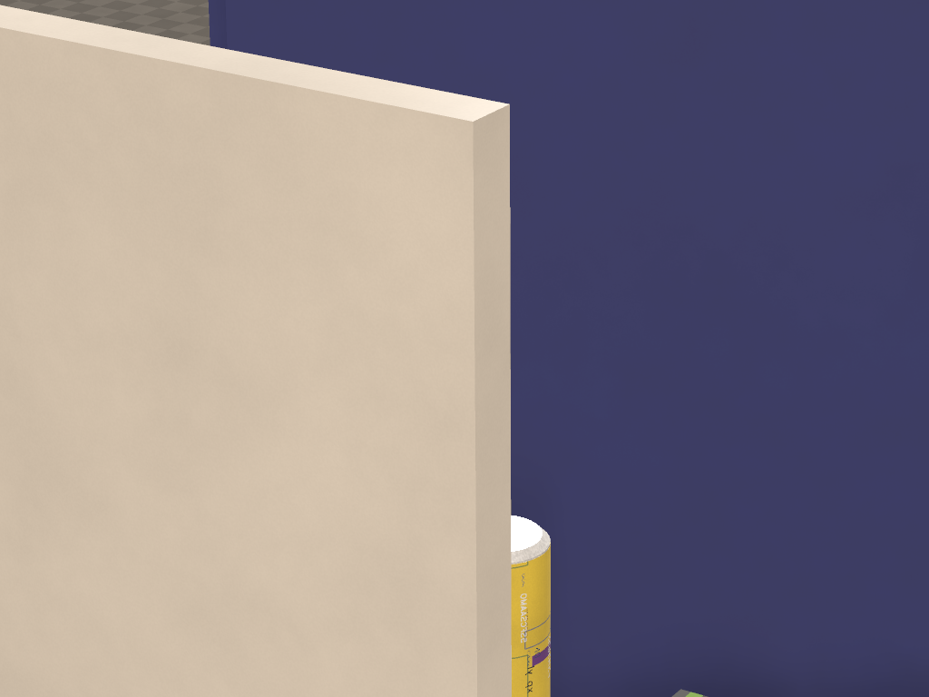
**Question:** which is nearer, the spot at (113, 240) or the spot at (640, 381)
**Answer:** spot at (113, 240)

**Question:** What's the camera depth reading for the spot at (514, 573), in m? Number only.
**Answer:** 1.62

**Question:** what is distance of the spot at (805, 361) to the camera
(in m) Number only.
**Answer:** 1.66

